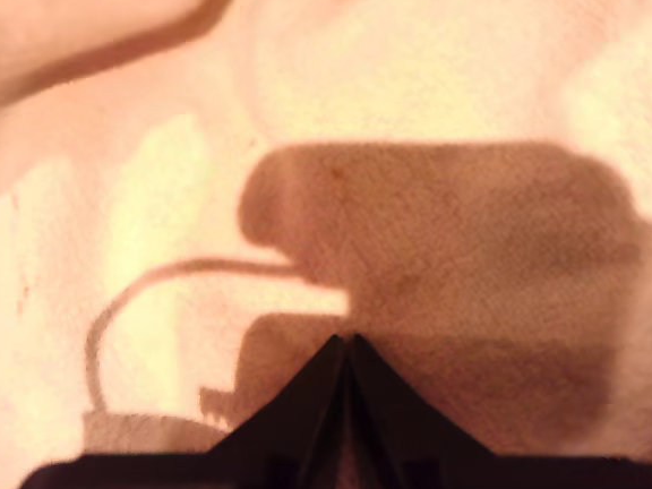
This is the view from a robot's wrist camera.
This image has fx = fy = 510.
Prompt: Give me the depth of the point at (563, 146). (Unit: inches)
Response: About 4.8 in.

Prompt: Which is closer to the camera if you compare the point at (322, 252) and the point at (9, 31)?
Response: The point at (322, 252).

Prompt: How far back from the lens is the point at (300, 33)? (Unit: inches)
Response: About 5.8 in.

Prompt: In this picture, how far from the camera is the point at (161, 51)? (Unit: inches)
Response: About 6.3 in.

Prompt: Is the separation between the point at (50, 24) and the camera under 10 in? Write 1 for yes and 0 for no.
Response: 1

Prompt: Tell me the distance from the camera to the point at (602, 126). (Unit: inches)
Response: About 4.7 in.

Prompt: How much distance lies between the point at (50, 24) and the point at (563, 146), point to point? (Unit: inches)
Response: About 6.5 in.

